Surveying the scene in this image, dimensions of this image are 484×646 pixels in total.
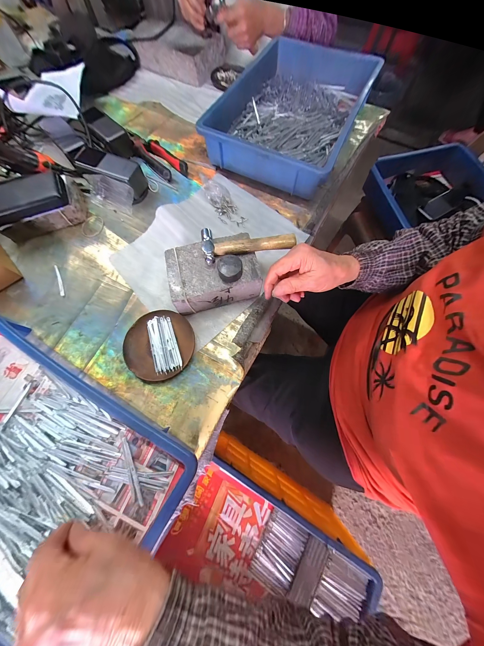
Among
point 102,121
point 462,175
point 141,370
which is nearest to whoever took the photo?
point 141,370

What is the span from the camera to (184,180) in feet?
1.60

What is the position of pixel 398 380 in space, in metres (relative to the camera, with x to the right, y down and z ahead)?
(0.168, 0.062, 0.223)

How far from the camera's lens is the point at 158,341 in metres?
0.35

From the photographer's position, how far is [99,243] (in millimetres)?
423

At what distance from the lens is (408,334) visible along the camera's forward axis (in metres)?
0.23

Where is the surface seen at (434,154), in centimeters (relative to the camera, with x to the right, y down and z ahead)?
(54.5, -47.8, 58.6)

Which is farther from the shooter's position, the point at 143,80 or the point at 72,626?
the point at 143,80

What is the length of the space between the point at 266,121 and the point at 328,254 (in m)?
0.48

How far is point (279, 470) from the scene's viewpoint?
2.468 ft

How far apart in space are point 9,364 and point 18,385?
42 millimetres

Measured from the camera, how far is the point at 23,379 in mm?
336

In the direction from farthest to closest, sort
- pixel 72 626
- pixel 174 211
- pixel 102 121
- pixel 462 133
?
1. pixel 462 133
2. pixel 102 121
3. pixel 174 211
4. pixel 72 626

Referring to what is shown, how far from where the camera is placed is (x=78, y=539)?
0.19m

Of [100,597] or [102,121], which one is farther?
[102,121]

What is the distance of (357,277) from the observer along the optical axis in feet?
0.96

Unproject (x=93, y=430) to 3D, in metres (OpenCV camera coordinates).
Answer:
(-0.221, 0.160, 0.309)

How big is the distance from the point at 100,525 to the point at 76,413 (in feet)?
0.49

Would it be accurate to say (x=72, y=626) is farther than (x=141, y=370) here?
No

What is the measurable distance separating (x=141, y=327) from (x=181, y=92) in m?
0.69

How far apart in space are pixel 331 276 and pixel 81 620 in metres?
0.38

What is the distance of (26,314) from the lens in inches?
14.82

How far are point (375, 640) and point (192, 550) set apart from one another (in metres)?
0.45
